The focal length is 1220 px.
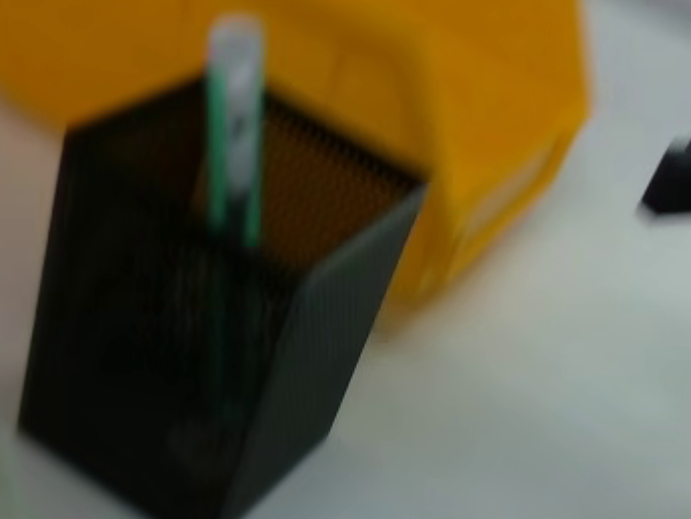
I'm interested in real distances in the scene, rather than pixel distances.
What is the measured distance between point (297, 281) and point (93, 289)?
2.45 inches

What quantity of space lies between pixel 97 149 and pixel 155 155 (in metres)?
0.030

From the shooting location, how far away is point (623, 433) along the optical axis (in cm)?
43.4

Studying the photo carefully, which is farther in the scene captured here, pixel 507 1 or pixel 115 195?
pixel 507 1

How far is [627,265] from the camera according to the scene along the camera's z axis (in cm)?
52.6

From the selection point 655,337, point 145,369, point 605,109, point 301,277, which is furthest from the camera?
point 605,109

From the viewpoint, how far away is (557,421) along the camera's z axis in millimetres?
429

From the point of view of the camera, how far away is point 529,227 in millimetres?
529

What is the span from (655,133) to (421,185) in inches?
13.61

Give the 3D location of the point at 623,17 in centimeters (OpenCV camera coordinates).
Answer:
(17.0, -14.7, 75.5)

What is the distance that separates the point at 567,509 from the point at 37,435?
17.0 cm

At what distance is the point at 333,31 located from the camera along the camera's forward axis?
0.397 meters

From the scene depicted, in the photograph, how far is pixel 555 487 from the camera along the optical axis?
40.1cm

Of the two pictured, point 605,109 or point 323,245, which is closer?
point 323,245

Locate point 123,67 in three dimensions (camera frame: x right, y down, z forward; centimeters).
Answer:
(-8.1, -7.0, 45.5)

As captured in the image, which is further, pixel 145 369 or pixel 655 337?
pixel 655 337

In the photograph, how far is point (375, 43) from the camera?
1.280 ft

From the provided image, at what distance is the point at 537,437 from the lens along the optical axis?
1.375 ft

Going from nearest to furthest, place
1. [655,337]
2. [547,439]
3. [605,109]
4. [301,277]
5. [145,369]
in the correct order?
[301,277]
[145,369]
[547,439]
[655,337]
[605,109]

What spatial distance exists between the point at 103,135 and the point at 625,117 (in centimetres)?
39.5

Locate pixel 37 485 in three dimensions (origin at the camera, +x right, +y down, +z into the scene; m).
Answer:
(-0.087, 0.064, 0.343)

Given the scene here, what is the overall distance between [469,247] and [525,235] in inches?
3.40

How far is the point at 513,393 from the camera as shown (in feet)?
1.427
